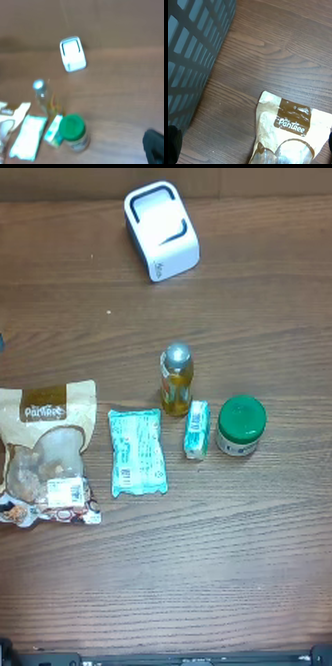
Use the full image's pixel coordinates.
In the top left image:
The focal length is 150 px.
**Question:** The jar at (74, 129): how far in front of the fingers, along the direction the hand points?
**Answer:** 0.201 m

